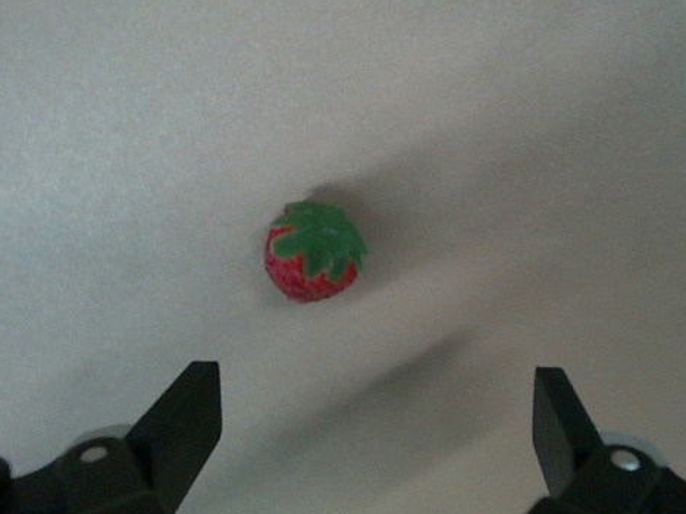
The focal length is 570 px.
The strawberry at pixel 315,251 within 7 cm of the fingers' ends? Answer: yes
